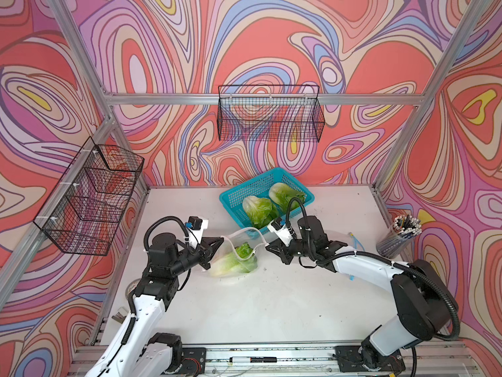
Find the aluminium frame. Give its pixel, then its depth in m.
(113, 118), 0.937 m
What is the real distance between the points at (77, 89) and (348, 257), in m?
0.972
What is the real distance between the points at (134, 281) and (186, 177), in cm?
54.5
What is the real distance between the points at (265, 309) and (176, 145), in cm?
78.1
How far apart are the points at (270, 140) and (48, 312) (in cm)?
97.2
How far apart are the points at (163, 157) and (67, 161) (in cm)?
43.3
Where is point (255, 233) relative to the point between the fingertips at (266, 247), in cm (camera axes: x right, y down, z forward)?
-4.0, -4.9, 0.7
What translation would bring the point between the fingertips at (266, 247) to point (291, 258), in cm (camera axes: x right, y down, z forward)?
7.6, 2.4, -6.6
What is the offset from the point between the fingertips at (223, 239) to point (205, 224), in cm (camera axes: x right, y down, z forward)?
-3.8, -5.2, -8.6
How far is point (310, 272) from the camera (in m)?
0.939
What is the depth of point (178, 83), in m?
0.889
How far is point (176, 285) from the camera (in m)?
0.606
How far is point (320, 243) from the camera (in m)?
0.703
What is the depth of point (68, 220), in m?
0.707
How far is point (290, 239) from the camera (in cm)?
78.3
